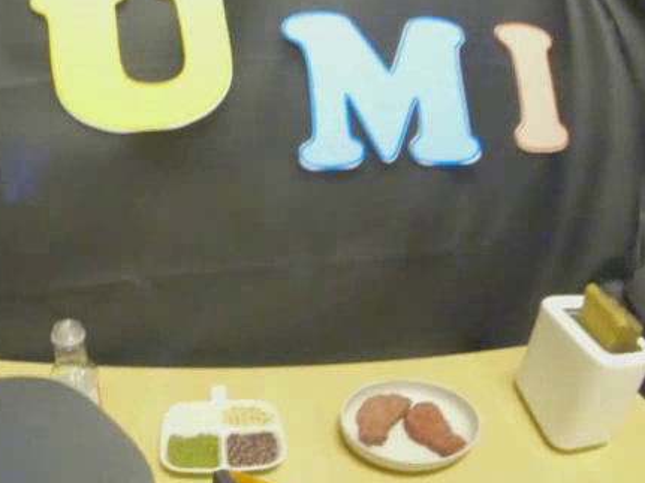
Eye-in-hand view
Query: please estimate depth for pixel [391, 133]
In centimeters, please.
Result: 85.7 cm
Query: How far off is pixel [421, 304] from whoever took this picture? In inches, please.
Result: 37.4 in
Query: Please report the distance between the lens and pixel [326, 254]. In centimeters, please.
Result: 87.0 cm
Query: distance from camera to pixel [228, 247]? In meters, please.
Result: 0.815 m
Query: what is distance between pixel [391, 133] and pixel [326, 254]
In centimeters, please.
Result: 27.4 cm
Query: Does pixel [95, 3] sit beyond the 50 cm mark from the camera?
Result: Yes
